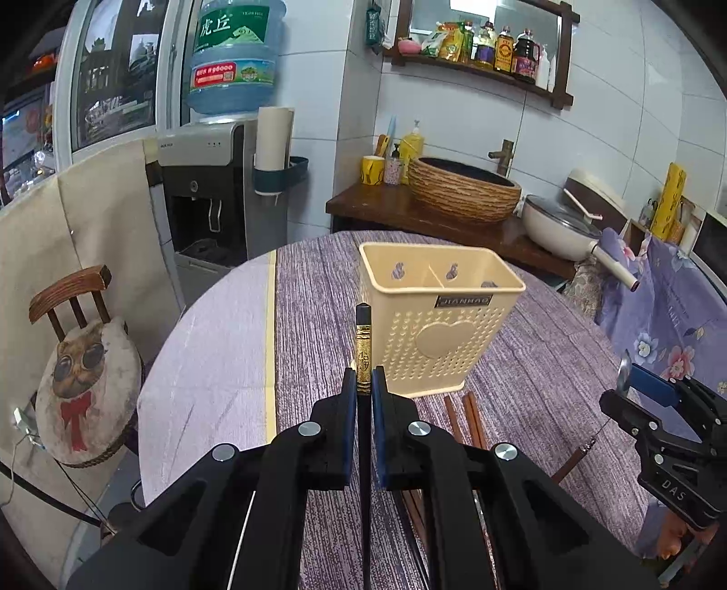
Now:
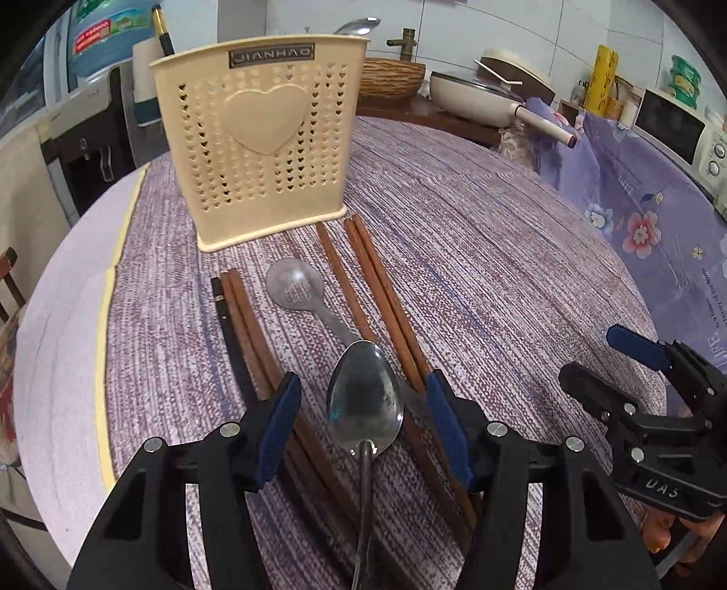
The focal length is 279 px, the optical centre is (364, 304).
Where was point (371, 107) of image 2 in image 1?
[471, 232]
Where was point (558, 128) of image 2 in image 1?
[626, 271]
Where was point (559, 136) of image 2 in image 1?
[625, 280]
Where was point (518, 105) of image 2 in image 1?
[596, 244]
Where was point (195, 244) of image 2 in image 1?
hidden
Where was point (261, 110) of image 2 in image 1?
[443, 335]
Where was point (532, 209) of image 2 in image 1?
[587, 377]
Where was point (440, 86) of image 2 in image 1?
[532, 217]
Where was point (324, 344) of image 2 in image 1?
hidden
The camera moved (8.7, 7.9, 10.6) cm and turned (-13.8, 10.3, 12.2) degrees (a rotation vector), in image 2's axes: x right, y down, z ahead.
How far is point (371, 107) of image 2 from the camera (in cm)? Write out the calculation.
Match in image 1: (471, 232)
Lens distortion: too large to triangulate
Depth by eye: about 57.0 cm
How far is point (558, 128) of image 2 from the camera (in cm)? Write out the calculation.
Match in image 1: (626, 271)
Lens distortion: too large to triangulate
Depth by eye: about 45.0 cm
